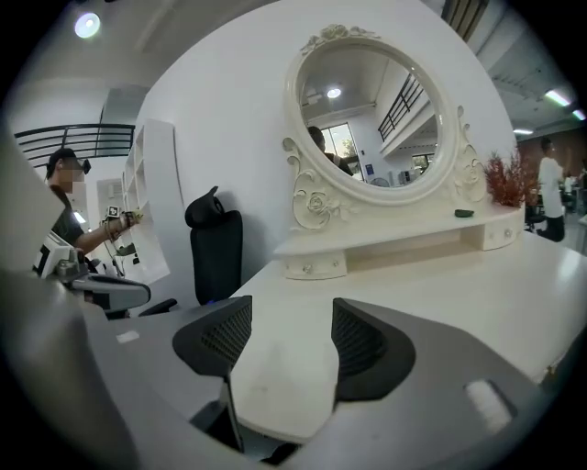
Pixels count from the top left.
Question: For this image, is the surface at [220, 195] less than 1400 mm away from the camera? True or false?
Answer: True

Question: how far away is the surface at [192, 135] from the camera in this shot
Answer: 687 mm

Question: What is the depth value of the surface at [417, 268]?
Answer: 256 mm

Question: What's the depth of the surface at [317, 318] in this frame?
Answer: 221 mm

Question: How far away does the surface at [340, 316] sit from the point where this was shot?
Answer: 75 mm

